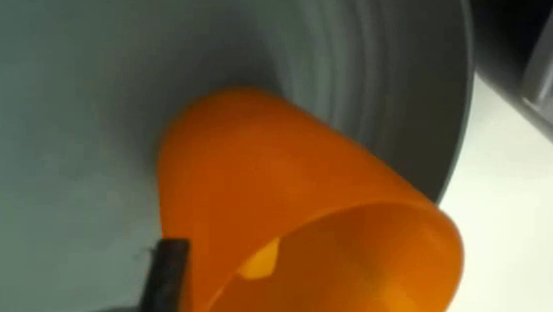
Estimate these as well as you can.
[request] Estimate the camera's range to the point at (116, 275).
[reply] I'd estimate 26.8 cm.
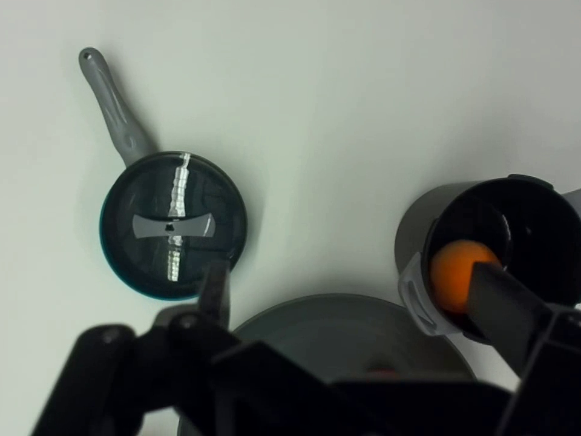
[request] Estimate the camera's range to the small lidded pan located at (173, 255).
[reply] I'd estimate 34.8 cm.
